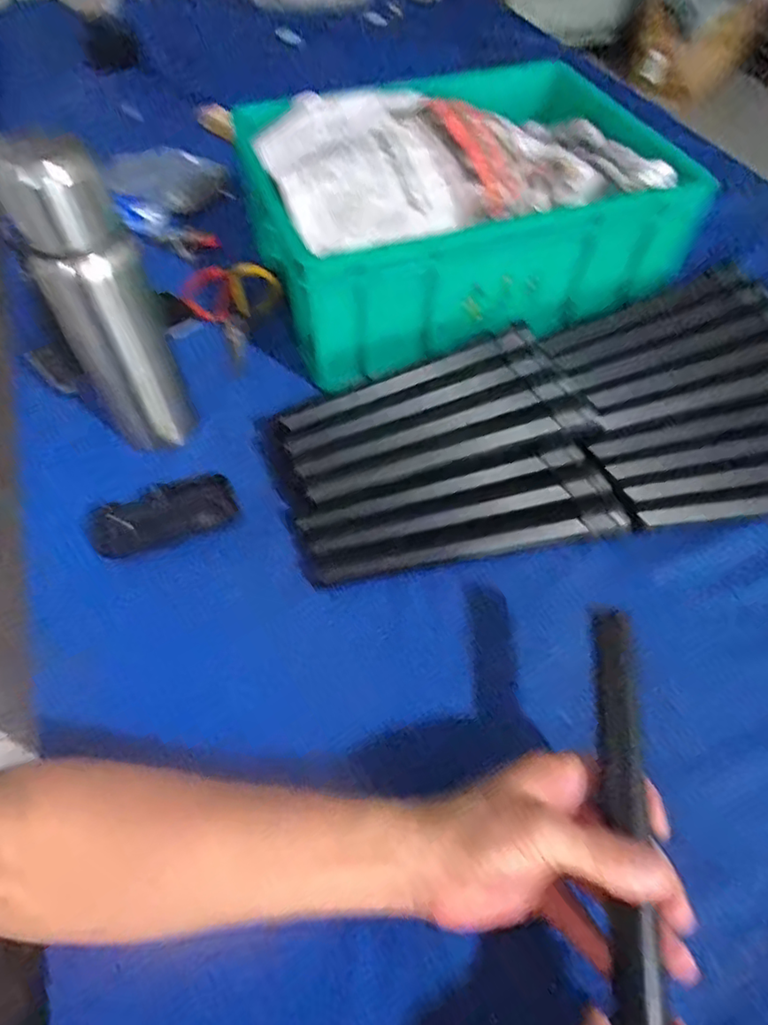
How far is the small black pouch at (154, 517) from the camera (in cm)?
48.4
